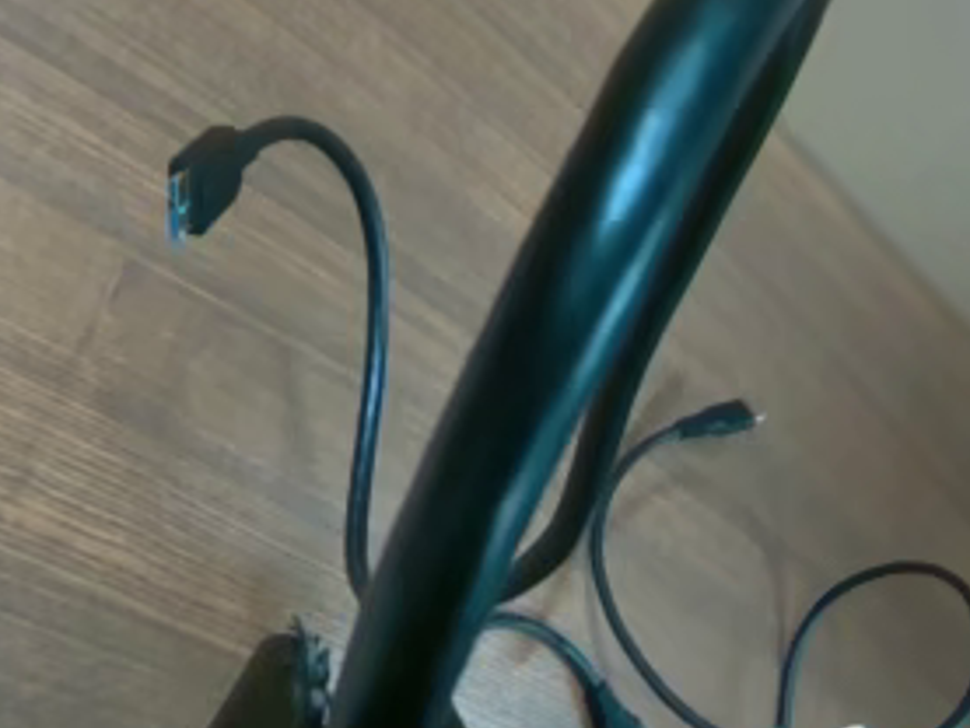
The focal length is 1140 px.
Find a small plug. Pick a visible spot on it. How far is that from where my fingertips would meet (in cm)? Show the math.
Where the fingertips would meet: at (337, 695), depth: about 9.5 cm
Small plug: at (211, 162), depth: about 40.1 cm
Ahead = object depth - fingertip depth = 40.1 - 9.5 = 30.6 cm
Right of the fingertips: about -4.7 cm
Down from the fingertips: about -8.0 cm
Distance = sqrt(ahead^2 + right^2 + down^2) = sqrt(30.6^2 + (-4.7)^2 + (-8.0)^2) = 32.0 cm
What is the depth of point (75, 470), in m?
0.354
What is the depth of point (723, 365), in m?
0.585
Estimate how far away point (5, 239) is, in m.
0.351
